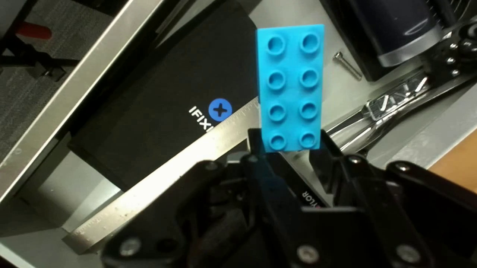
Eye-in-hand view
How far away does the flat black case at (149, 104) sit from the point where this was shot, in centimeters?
Estimated at 26.8 cm.
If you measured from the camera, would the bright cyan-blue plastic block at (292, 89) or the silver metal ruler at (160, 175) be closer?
The bright cyan-blue plastic block is nearer.
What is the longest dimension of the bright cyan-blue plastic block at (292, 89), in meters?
Maybe 0.064 m.
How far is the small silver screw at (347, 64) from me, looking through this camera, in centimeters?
Close to 25.5 cm.
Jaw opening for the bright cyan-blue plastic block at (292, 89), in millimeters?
About 32 mm, judging by the image.
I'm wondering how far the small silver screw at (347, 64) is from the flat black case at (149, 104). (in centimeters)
Around 19.3 cm, point to point.
